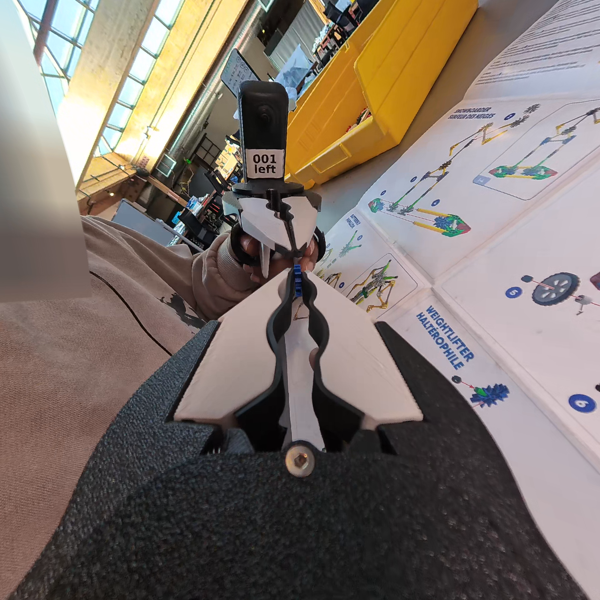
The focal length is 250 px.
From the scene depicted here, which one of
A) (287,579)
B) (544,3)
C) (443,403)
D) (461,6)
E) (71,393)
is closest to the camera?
(287,579)

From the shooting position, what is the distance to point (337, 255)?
11.25 inches

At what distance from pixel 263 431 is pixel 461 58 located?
0.469 m

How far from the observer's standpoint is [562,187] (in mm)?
139

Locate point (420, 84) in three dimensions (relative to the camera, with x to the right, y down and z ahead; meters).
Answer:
(0.152, -0.273, 0.319)

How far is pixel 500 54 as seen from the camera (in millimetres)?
252

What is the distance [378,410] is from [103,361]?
0.249m

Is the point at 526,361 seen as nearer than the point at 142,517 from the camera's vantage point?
No

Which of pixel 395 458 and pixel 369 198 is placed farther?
pixel 369 198

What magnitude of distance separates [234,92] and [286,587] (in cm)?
259.9

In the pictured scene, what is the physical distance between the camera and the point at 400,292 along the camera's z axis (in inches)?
7.39

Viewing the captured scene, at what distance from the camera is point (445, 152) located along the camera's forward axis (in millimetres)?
237

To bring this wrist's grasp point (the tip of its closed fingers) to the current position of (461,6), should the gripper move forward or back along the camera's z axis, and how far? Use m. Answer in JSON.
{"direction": "forward", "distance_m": 0.184}

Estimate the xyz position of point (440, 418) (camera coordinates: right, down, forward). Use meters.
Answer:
(0.036, 0.030, 0.064)

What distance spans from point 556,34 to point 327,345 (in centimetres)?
33.1

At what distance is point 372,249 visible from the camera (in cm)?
24.1

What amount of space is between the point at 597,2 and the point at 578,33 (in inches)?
1.25

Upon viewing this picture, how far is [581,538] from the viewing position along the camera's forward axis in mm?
79

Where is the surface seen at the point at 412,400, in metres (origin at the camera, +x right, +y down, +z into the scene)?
(0.031, 0.027, 0.068)

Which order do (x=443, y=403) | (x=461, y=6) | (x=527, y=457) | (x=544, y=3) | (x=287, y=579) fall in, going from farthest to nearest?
1. (x=461, y=6)
2. (x=544, y=3)
3. (x=527, y=457)
4. (x=443, y=403)
5. (x=287, y=579)

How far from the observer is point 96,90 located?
4.044 meters

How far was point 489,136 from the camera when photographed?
0.203 metres

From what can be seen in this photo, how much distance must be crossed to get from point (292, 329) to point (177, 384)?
0.675ft

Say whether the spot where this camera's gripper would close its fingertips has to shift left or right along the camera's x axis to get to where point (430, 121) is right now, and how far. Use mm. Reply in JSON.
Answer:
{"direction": "right", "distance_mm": 150}

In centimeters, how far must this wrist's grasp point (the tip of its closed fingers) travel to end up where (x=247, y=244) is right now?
10.9

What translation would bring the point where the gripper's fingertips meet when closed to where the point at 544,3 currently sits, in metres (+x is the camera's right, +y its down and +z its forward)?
(0.238, -0.275, 0.093)

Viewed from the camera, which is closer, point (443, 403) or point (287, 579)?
point (287, 579)
